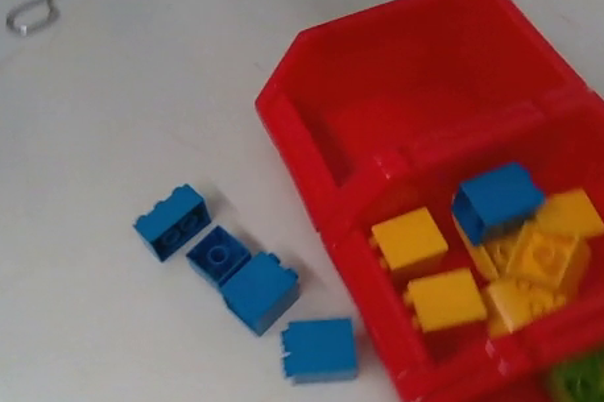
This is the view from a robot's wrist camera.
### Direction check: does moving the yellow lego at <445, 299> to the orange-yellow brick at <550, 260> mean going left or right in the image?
right

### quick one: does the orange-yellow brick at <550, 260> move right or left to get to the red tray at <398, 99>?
left

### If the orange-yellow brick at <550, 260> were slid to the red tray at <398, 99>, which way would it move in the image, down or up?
up

